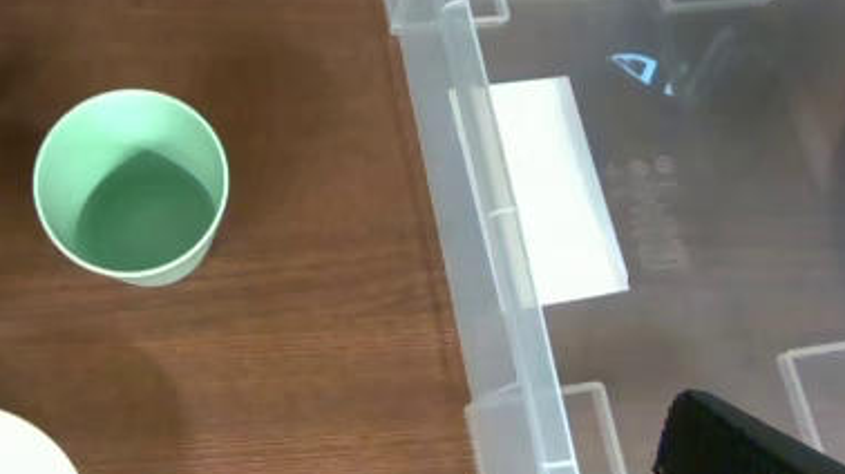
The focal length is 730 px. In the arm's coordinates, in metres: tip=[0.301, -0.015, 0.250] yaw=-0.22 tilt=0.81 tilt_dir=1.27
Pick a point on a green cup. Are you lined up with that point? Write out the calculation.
Green cup: pixel (133, 173)
Where the gripper would land, going straight down: (267, 442)
Gap right in the picture ~ -0.071 m
Gap up in the picture ~ 0.125 m
Picture right, in the arm's axes = (cos(yaw), sin(yaw)) = (cos(-0.22), sin(-0.22)) = (0.976, -0.218)
Picture up, in the arm's axes = (-sin(yaw), cos(yaw)) = (0.218, 0.976)
Move = gap right * picture right + gap up * picture up = -0.071 * (0.976, -0.218) + 0.125 * (0.218, 0.976) = (-0.042, 0.137) m
Target = tip + move = (0.301, -0.015) + (-0.042, 0.137) = (0.259, 0.122) m
Distance to move = sqrt((-0.042)**2 + 0.137**2) = 0.143 m
Lined up (within 0.02 m)? 0.143 >= 0.02, so no
